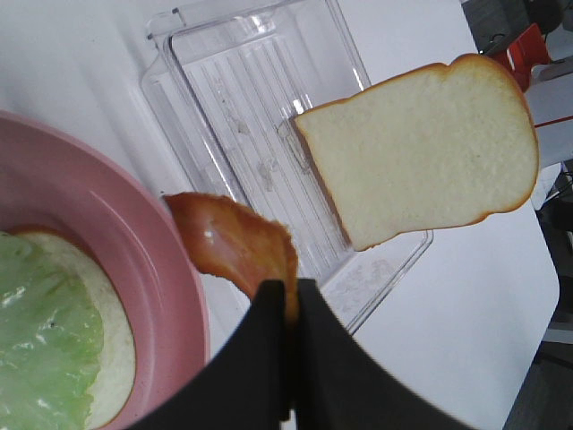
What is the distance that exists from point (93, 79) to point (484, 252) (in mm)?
408

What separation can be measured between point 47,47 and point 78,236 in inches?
3.72

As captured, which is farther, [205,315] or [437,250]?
[437,250]

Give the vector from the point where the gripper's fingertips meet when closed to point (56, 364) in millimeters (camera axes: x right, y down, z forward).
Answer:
(-90, 35, 56)

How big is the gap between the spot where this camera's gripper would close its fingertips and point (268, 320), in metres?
0.028

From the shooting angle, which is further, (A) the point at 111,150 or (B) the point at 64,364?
(A) the point at 111,150

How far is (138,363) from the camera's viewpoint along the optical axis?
0.216 meters

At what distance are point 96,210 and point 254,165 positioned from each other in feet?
0.356

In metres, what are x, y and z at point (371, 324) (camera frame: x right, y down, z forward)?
(0.067, 0.100, 0.344)

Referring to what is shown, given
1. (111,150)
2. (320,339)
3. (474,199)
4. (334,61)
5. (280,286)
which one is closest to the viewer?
(320,339)

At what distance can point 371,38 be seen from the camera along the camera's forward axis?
39.3 cm

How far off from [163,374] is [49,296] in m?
0.072

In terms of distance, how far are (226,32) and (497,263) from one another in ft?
1.234

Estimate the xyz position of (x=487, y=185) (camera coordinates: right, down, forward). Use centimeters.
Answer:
(12.0, -0.6, 26.4)

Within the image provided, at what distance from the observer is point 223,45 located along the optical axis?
285mm

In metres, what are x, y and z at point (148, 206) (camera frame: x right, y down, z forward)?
(-0.065, 0.005, 0.210)

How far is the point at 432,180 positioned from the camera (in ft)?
0.917

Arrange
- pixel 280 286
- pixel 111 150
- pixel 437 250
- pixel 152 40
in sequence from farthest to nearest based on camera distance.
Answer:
pixel 437 250 > pixel 111 150 > pixel 152 40 > pixel 280 286

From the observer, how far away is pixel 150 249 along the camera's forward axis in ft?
0.723

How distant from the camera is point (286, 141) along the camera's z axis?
309 mm

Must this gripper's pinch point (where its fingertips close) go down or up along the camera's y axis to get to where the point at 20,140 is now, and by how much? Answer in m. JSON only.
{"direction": "up", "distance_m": 0.055}

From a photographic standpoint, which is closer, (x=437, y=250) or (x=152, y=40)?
(x=152, y=40)

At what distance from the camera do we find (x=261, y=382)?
0.071m

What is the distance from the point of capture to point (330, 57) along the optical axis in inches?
13.20

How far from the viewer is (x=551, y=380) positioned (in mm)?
2209

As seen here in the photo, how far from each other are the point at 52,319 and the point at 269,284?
0.371 feet

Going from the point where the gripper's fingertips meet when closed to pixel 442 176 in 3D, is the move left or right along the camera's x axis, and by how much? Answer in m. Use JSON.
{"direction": "right", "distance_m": 0.098}
